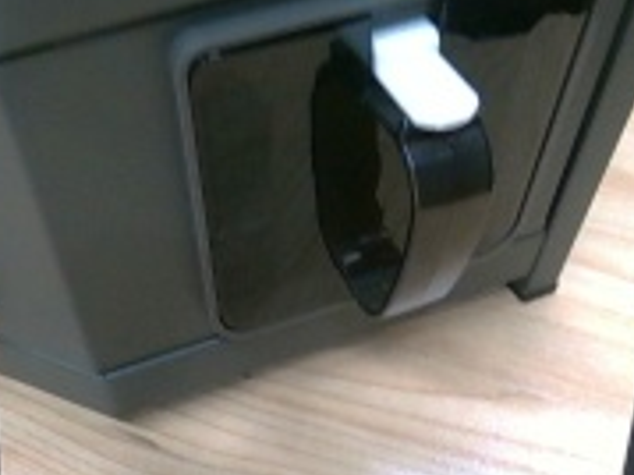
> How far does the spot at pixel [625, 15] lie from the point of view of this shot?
I'd say 6.7 inches.
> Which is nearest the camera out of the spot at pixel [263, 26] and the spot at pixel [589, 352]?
The spot at pixel [263, 26], it seems.
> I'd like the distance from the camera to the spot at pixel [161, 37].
The spot at pixel [161, 37] sits about 4.9 inches away.
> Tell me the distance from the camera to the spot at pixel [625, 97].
Approximately 7.4 inches.
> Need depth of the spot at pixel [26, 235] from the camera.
The spot at pixel [26, 235] sits about 5.7 inches away.
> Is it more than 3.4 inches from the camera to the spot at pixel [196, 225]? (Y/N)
Y
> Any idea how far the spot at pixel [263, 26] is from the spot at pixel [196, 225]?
That's roughly 1.7 inches.
